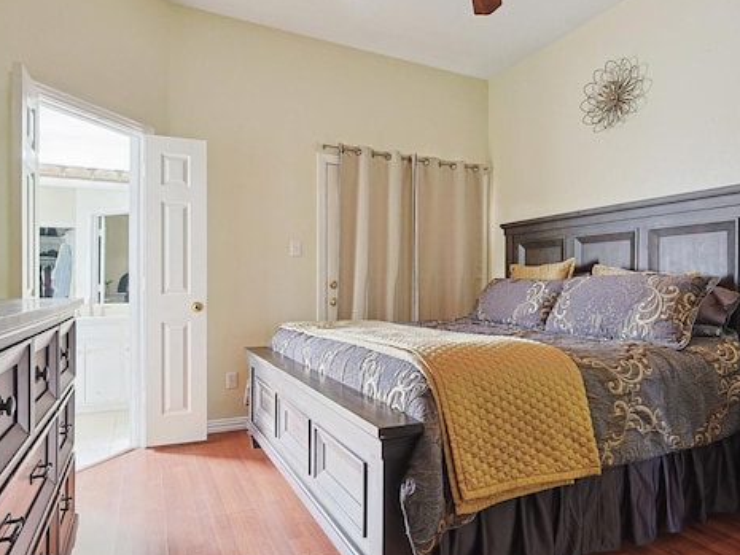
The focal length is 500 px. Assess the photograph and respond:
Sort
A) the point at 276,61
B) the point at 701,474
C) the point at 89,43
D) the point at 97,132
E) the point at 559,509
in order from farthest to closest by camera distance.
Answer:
the point at 97,132, the point at 276,61, the point at 89,43, the point at 701,474, the point at 559,509

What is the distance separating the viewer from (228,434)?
136 inches

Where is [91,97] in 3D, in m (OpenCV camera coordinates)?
(-1.51, -0.98, 2.80)

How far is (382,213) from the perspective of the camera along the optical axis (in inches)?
153

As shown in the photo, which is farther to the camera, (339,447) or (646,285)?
(646,285)

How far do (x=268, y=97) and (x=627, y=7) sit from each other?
2.47m

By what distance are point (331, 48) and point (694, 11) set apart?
7.84 ft

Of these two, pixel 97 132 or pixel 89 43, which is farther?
pixel 97 132

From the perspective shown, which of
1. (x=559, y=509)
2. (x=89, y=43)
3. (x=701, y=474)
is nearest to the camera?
(x=559, y=509)

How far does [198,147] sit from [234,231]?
601 mm

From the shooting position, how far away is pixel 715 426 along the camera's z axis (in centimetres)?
209

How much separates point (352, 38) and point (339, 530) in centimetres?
334

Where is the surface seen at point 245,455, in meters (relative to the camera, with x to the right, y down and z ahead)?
(-0.74, 1.07, 3.03)

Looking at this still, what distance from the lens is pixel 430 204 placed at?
410 cm

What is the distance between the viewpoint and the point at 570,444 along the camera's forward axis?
1.71 meters

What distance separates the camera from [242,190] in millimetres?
3570

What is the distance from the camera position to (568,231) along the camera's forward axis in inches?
139

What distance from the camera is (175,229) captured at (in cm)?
327

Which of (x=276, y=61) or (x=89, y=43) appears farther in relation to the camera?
(x=276, y=61)

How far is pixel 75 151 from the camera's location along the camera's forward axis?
464 cm

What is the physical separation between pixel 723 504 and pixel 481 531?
4.31 ft

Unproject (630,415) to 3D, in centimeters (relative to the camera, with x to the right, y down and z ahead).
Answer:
(100, 53, 189)

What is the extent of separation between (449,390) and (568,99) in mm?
2892
